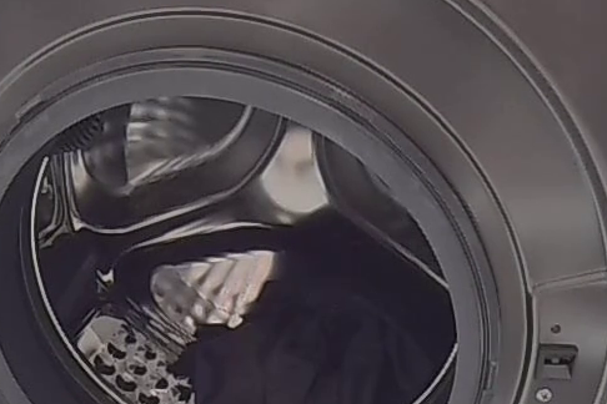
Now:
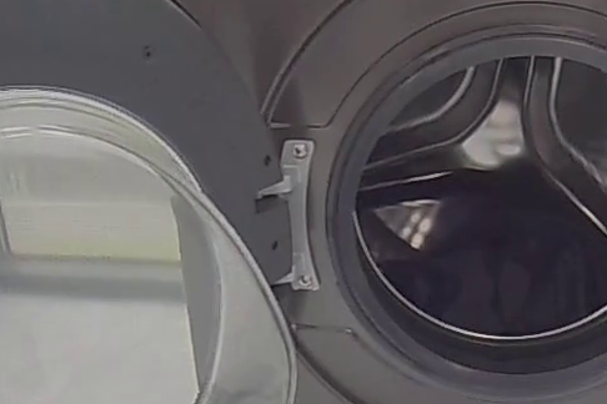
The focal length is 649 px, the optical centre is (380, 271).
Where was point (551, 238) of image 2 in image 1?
[338, 318]
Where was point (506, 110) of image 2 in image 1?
[298, 141]
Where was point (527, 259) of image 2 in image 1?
[311, 346]
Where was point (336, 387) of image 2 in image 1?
out of view
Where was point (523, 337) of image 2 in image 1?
out of view
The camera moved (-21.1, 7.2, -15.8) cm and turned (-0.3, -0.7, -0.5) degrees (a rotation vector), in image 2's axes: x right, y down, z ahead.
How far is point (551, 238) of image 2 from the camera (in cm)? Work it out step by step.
Same point in image 1: (338, 318)
Lens distortion: small
Corrected for the turn = (338, 318) rotated by (0.3, 0.7, 0.5) degrees = (346, 314)
Disparity in x = 346 − 551 = -205 px
Pixels from centre = 346 − 380 = -34 px
Depth = (focal length × move right − pixels from centre × move ahead) / disparity = (649 × (-21.1) − (-34) × (-15.8)) / (-205) = (-13693.9 − 537.2) / (-205) = -14231.1 / (-205) = 69.4 cm
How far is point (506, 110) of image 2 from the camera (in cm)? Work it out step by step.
Same point in image 1: (298, 141)
Lens distortion: small
Corrected for the turn = (298, 141) rotated by (0.3, 0.7, 0.5) degrees = (307, 137)
Disparity in x = 307 − 506 = -199 px
Pixels from centre = 307 − 380 = -73 px
Depth = (focal length × move right − pixels from centre × move ahead) / disparity = (649 × (-21.1) − (-73) × (-15.8)) / (-199) = (-13693.9 − 1153.4) / (-199) = -14847.3 / (-199) = 74.6 cm
